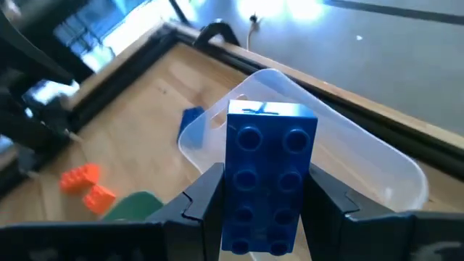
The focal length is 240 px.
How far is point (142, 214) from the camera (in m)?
0.26
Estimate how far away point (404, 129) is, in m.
0.24
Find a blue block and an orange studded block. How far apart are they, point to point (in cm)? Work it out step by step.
Blue block: pixel (271, 127), depth ~ 8.3 cm
Orange studded block: pixel (98, 199), depth ~ 34.7 cm
Difference in the image plane ~ 24.0 cm
Depth difference = 34.7 - 8.3 = 26.4 cm
Straight-line distance = sqrt(difference in the image plane**2 + depth difference**2) = sqrt(24.0**2 + 26.4**2) = 35.7 cm
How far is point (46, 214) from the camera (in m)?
0.40
